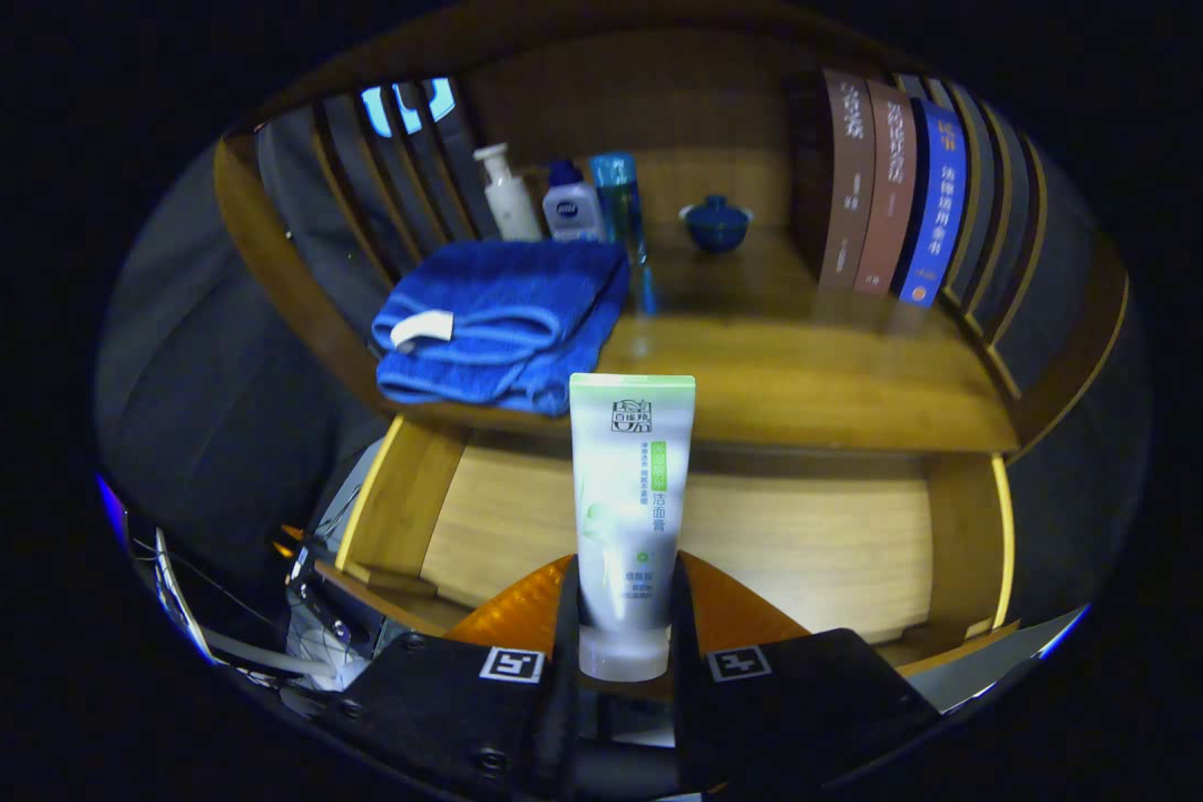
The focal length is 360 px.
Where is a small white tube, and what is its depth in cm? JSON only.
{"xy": [633, 410], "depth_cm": 11.9}
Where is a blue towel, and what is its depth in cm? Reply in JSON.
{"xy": [528, 293], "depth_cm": 22.6}
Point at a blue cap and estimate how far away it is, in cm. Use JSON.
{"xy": [613, 165], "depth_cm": 23.8}
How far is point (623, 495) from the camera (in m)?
0.120
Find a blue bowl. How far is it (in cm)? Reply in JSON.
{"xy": [716, 221], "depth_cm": 29.2}
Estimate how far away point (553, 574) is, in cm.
11.8
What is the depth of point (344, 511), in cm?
66.3
